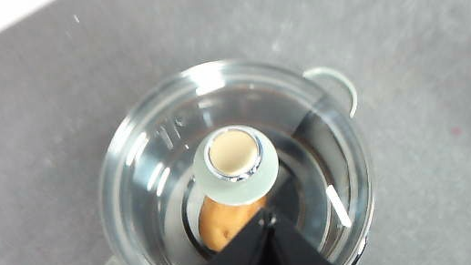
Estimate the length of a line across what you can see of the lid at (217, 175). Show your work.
Physical size ~ 24.1 cm
Opposite edges: (100, 191), (365, 156)
Apparent size = sqrt((365 - 100)**2 + (191 - 156)**2) = 267 px
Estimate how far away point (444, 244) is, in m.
0.484
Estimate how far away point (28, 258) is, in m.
0.477
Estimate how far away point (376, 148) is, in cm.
53.0
